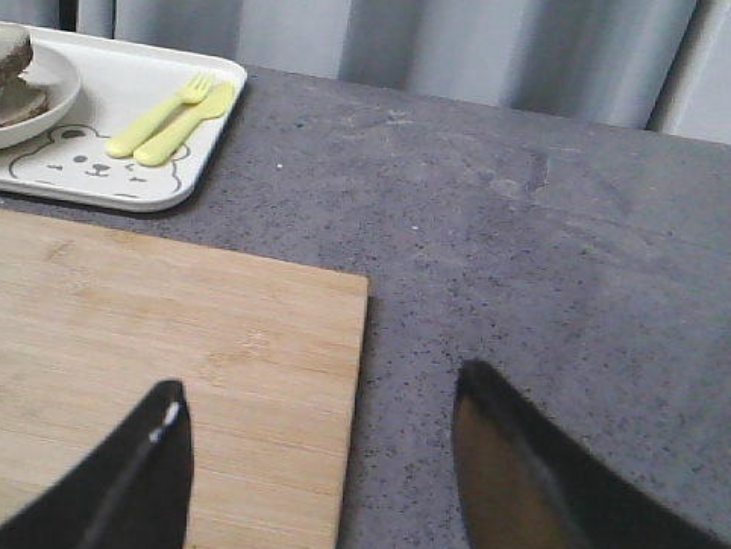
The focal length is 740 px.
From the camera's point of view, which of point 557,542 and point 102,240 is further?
point 102,240

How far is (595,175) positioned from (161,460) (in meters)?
0.591

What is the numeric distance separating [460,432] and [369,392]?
10.82 inches

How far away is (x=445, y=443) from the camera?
0.365 m

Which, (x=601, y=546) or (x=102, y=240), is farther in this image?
(x=102, y=240)

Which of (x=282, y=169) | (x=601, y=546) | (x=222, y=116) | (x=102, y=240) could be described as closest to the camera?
(x=601, y=546)

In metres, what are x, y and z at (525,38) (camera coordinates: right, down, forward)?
(0.150, -0.221, 0.702)

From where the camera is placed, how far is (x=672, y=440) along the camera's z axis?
395 millimetres

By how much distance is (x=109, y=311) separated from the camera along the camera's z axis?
0.374 meters

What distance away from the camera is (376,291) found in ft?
1.483

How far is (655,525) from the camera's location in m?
0.074

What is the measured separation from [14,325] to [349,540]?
0.187 metres

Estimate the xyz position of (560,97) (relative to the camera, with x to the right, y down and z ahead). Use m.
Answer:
(0.192, -0.175, 0.745)

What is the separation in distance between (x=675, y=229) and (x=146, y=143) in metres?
0.398

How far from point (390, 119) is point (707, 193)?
0.882ft

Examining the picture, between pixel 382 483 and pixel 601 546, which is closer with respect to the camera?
pixel 601 546

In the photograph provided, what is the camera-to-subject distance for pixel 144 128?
1.802ft

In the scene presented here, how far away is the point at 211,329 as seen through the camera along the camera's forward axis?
37.6 cm

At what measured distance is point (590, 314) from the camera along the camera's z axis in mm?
470

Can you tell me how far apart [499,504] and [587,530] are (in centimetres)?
2.1

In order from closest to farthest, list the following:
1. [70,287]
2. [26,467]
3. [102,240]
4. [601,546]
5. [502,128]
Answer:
[601,546], [26,467], [70,287], [102,240], [502,128]

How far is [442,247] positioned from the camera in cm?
50.5

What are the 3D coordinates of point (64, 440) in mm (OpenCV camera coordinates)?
(-124, 68, 308)
